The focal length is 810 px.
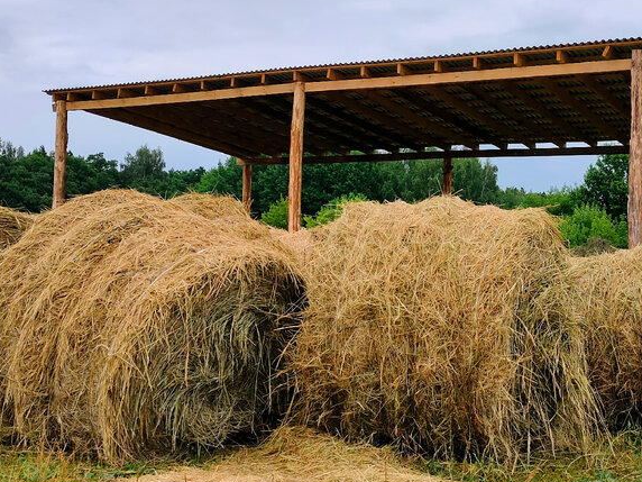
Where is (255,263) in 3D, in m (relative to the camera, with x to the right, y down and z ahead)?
(-0.52, 0.18, 6.73)

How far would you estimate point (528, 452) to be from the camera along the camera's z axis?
19.2 ft

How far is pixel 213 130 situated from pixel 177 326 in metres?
15.3

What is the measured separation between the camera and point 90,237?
691cm

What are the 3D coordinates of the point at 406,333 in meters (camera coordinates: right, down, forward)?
(0.63, 0.67, 5.90)

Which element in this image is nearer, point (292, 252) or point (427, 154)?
point (292, 252)

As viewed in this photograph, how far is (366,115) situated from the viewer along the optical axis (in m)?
17.8

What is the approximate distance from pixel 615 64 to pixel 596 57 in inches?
34.1

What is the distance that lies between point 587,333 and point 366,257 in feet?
7.16

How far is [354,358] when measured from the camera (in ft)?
20.2

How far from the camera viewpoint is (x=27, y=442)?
22.0 ft

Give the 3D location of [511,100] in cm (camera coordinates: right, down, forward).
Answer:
(379, -279, 1565)

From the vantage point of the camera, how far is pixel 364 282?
6.10 m

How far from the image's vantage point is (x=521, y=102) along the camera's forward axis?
51.5ft

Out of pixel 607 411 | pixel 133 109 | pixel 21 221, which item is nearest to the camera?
pixel 607 411

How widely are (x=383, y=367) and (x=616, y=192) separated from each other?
30.2 meters

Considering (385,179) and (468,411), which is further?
(385,179)

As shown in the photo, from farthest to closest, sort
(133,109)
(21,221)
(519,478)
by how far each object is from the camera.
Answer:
(133,109), (21,221), (519,478)

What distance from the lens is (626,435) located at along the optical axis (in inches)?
263

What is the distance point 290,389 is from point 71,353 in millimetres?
1789

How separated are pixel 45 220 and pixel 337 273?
9.40 ft

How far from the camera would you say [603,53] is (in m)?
12.3

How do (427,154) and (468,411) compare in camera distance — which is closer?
(468,411)
